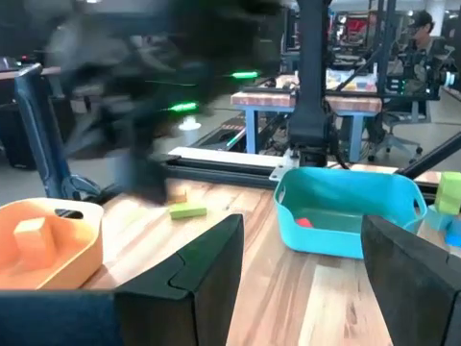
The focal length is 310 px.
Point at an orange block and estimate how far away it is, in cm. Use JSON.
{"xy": [33, 231], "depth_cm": 39.3}
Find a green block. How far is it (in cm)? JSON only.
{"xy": [453, 179], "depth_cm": 47.2}
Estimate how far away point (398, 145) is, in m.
3.185
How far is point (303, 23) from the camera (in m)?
0.495
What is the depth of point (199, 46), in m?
0.214
